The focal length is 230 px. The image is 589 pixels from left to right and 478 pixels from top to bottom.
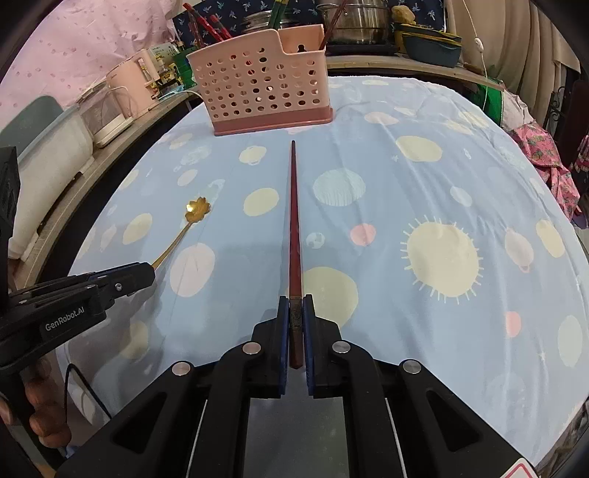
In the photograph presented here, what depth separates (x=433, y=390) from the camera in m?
0.051

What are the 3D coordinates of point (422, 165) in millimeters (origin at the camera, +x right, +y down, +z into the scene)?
(125, -81, 191)

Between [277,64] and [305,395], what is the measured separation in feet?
1.069

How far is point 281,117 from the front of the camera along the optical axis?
27.8 cm

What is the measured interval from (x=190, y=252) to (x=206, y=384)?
139mm

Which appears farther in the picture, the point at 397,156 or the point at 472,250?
the point at 397,156

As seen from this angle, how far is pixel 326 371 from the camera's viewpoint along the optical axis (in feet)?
0.227

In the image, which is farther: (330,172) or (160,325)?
(330,172)

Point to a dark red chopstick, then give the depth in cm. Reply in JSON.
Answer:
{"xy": [294, 220], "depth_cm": 17.2}

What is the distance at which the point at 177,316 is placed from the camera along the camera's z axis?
14.8 cm

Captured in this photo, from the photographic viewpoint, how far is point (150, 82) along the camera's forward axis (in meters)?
0.516

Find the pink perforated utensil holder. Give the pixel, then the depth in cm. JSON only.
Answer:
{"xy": [264, 92], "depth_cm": 24.8}

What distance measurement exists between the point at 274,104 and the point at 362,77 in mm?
329

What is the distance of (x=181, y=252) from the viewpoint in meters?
0.185

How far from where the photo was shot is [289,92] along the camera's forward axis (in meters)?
0.247

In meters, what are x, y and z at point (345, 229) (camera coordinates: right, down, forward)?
(0.036, -0.013, 0.166)

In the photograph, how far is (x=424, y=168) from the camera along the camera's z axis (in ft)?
0.618

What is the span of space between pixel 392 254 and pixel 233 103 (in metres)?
0.289
